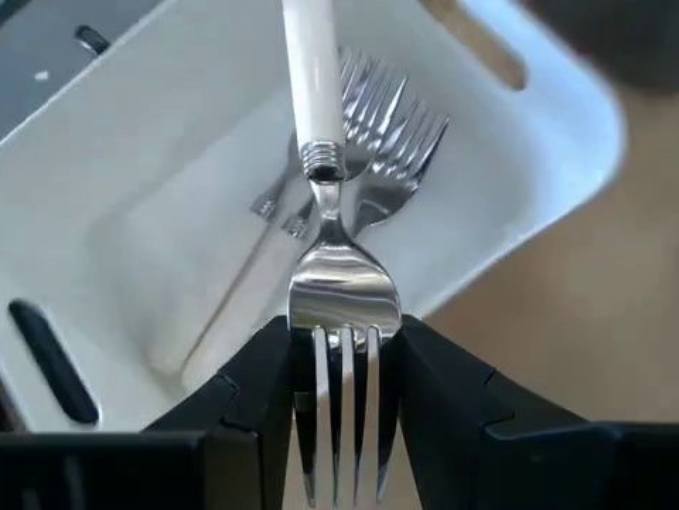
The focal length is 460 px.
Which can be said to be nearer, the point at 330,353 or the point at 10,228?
the point at 330,353

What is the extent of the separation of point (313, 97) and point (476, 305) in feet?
0.404

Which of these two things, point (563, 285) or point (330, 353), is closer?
point (330, 353)

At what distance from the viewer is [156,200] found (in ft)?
0.702

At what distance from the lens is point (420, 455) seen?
0.082 metres

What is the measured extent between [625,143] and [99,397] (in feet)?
0.791

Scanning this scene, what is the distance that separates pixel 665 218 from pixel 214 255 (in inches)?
7.69

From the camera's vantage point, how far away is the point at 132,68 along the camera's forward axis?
0.533 ft

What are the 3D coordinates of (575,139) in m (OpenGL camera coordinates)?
(0.103, 0.051, -0.211)

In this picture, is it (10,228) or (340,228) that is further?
(10,228)

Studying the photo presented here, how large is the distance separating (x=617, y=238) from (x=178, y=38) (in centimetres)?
19.5

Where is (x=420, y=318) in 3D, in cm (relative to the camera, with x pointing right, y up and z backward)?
(3.5, -2.8, -20.4)

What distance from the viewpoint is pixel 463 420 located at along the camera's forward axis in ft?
0.218

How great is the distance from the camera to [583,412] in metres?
0.193

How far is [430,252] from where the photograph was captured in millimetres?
209

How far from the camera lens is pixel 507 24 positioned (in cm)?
22.3

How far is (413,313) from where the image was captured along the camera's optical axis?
0.204 metres

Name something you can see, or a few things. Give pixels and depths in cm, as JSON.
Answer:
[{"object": "white bin", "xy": [99, 184], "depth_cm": 18.4}, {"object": "white-handled fork", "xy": [311, 85], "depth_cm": 12.2}]
